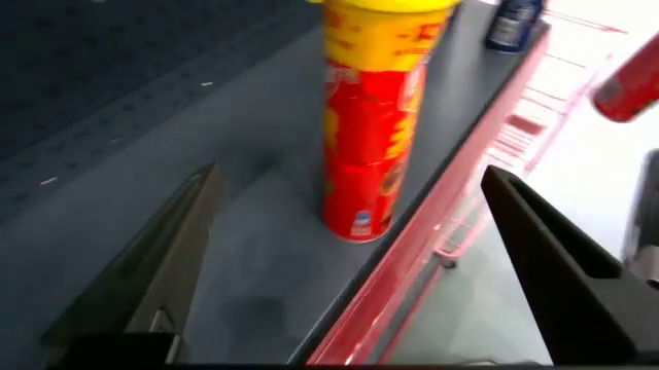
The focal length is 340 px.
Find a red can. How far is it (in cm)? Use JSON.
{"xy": [362, 186], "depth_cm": 24.3}
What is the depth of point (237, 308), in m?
0.262
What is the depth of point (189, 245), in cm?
9.7
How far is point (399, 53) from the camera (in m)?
0.164
